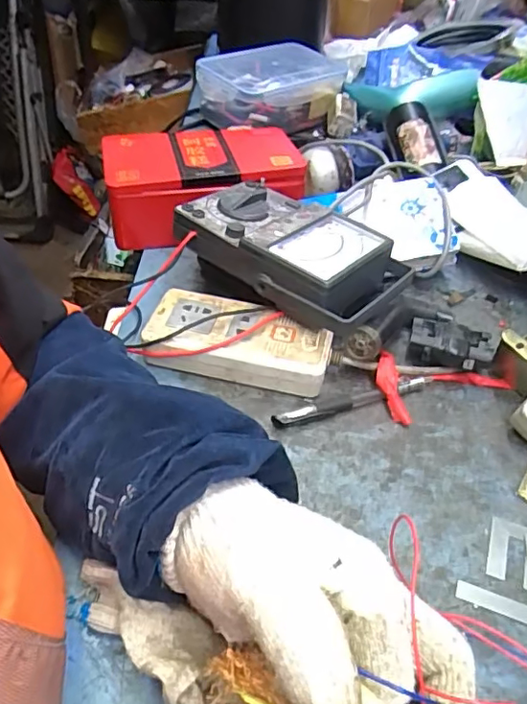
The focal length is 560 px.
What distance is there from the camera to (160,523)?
256mm

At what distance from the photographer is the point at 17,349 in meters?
0.32

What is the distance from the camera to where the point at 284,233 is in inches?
18.68

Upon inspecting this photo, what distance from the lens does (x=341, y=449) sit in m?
0.41

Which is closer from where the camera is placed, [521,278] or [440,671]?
[440,671]

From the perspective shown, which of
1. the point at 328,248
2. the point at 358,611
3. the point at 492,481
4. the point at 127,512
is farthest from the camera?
the point at 328,248

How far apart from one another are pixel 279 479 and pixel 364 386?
6.80 inches

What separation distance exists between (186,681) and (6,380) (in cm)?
18.9

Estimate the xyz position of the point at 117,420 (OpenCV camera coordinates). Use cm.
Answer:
(-7.8, 3.6, 29.8)

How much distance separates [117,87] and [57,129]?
26.32 inches

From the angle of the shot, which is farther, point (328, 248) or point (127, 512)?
point (328, 248)

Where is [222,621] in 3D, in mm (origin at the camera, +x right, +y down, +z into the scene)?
(-17, 115, 239)

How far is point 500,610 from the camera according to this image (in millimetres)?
329

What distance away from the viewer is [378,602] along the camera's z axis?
22.4 cm

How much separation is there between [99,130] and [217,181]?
0.93 m

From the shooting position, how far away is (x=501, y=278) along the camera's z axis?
575 millimetres

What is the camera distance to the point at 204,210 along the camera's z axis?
1.637ft

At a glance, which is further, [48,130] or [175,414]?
[48,130]

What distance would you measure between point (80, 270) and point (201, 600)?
545mm

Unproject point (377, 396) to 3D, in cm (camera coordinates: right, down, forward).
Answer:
(9.0, 3.5, 44.5)

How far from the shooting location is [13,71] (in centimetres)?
180.9

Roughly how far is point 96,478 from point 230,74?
664 mm

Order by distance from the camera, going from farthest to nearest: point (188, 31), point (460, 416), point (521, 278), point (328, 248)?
point (188, 31) → point (521, 278) → point (328, 248) → point (460, 416)
